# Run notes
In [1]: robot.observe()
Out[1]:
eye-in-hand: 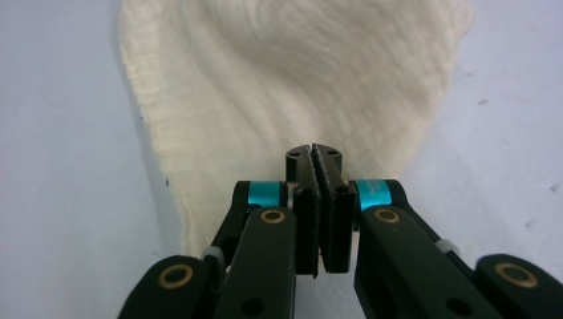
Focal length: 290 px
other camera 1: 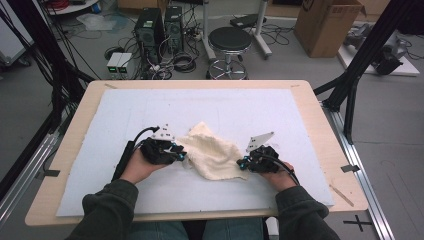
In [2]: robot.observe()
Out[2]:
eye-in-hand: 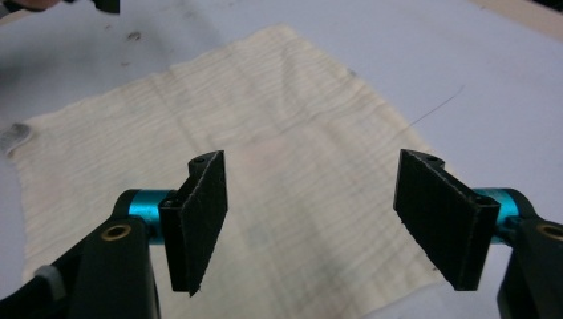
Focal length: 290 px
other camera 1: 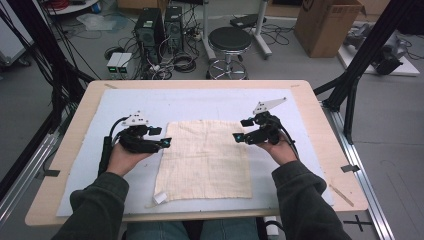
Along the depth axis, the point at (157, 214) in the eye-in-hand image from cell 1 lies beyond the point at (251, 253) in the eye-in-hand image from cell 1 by 2.1 in.
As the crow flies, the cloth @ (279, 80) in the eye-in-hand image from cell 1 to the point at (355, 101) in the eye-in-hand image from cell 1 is 1.2 in.
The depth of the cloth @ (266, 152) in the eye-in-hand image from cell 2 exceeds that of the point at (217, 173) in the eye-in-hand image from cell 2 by 5.2 in.
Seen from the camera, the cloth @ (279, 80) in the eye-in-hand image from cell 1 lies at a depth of 4.5 in.
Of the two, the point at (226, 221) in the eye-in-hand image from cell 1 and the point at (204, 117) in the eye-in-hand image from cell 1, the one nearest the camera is the point at (226, 221) in the eye-in-hand image from cell 1.
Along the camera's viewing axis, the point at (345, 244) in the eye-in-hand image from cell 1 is 3.0 in out.
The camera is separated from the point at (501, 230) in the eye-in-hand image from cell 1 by 4.1 in.
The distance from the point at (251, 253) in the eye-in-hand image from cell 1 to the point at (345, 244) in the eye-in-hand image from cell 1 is 1.2 in.
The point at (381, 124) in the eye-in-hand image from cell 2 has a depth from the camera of 9.3 in.
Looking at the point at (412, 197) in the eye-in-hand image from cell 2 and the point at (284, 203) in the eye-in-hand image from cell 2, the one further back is the point at (284, 203) in the eye-in-hand image from cell 2.
